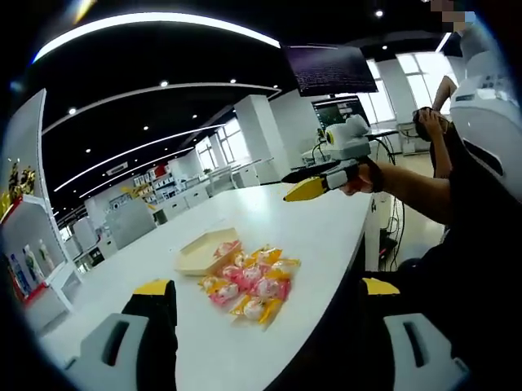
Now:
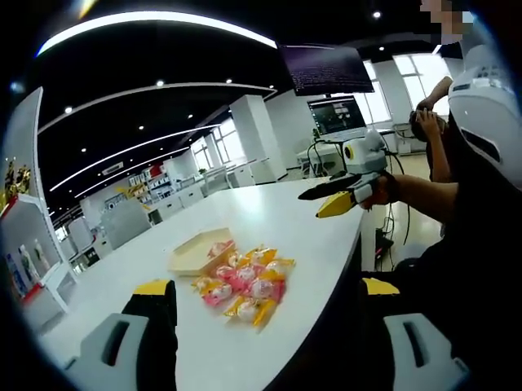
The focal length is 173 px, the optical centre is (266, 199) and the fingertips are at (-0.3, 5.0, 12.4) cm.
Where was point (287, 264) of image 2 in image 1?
[292, 263]
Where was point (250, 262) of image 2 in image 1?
[256, 262]
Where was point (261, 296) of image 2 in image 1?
[267, 295]
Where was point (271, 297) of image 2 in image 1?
[276, 296]
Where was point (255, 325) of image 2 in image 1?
[261, 323]
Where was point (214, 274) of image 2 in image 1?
[220, 274]
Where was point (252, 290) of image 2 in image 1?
[258, 289]
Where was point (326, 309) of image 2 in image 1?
[330, 308]
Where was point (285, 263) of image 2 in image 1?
[291, 263]
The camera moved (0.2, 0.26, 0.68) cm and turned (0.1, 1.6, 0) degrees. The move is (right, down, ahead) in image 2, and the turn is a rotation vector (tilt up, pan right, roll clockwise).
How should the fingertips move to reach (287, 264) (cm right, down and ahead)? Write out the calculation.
Match in image 1: (292, 263)
Lens distortion: small
With the camera's turn undone = (292, 263) rotated by (-0.1, -1.6, 0) degrees = (287, 263)
Shift in y = 263 - 264 = -1 px, too small to triangulate
Estimated depth ≈ 30.2 cm
Right of the camera ≈ 3.8 cm
Down from the camera ≈ 12.0 cm
From the fingertips = (right, down, depth) - fingertips = (3.8, 12.0, 30.2) - (-0.3, 5.0, 12.4) = (4.1, 7.0, 17.8) cm
Between the fingers? no
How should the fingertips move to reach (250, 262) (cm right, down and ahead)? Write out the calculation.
Match in image 1: (256, 262)
Lens distortion: small
With the camera's turn undone = (256, 262) rotated by (-0.1, -1.6, 0) degrees = (251, 262)
Shift in x = 251 - 250 = 1 px, too small to triangulate
Estimated depth ≈ 33.1 cm
Right of the camera ≈ -3.2 cm
Down from the camera ≈ 12.8 cm
From the fingertips = (right, down, depth) - fingertips = (-3.2, 12.8, 33.1) - (-0.3, 5.0, 12.4) = (-2.9, 7.8, 20.7) cm
Between the fingers? no
